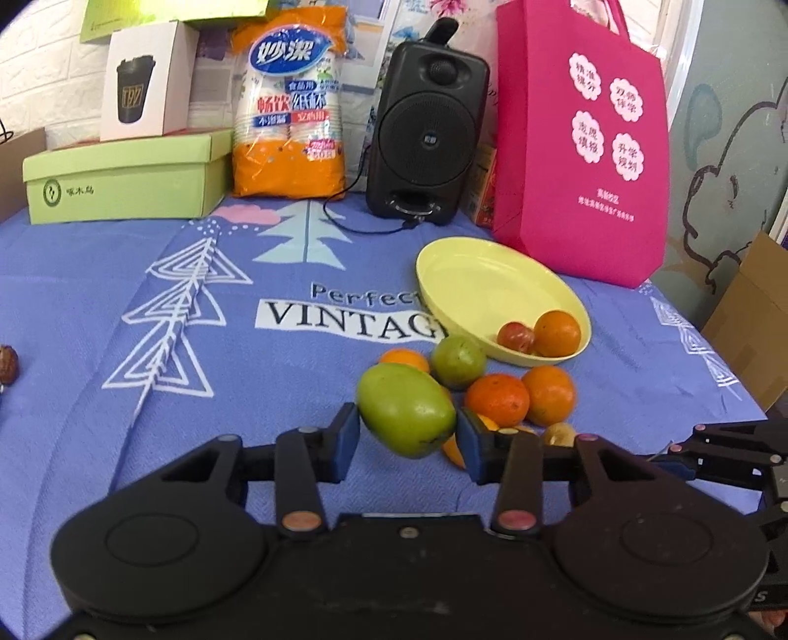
[request] Smaller in real life: the black speaker at (x=431, y=110) or the green fruit at (x=403, y=405)?
[reply] The green fruit
[request] In this image, would the green fruit at (x=403, y=405) be right or left of the blue cloth at (x=154, y=336)?
[reply] Right
[request] From the viewpoint of the camera, is the green box at (x=179, y=174) to the right or left of the yellow plate at (x=477, y=285)?
[reply] Left
[request] Moving the black speaker at (x=431, y=110) toward the green box at (x=179, y=174): is that a move to the left or to the right in this view?
[reply] Left
[request] With the camera as the reference point, is the green box at (x=179, y=174) farther or closer than the blue cloth at (x=154, y=336)?
[reply] Farther
[request] The black speaker at (x=431, y=110) stays put; to reach it, must the green fruit at (x=403, y=405) move farther from the camera or closer to it?
[reply] Farther
[request] Does the green fruit at (x=403, y=405) have to move farther from or closer to the camera to get to the yellow plate at (x=477, y=285)?
[reply] Farther
[request] quick one: in the image, would the green box at (x=179, y=174) go down or up to get to the green fruit at (x=403, y=405)?
[reply] Down
